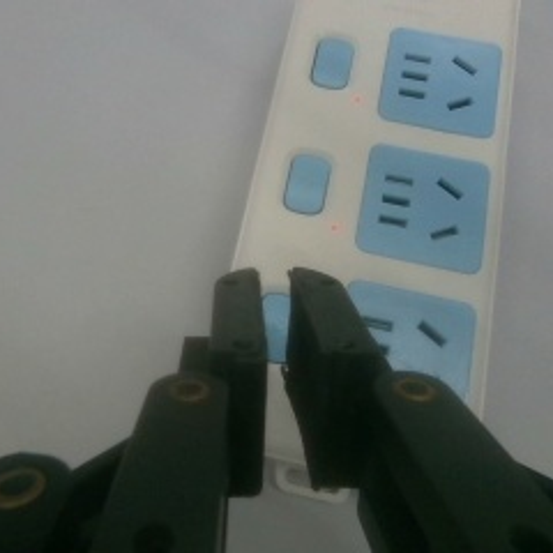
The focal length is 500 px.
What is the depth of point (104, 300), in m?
0.166
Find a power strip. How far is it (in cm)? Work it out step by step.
Location: (379, 185)
Edges: (240, 234), (495, 256)
Size in pixels = sqrt((495 - 240)^2 + (256 - 234)^2) = 256 px
Actual size: about 7.0 cm
Distance = focal length * actual size / size in pixels = 500 * 7.0 / 256 = 13.7 cm
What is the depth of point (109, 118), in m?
0.185
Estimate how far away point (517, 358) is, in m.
0.159
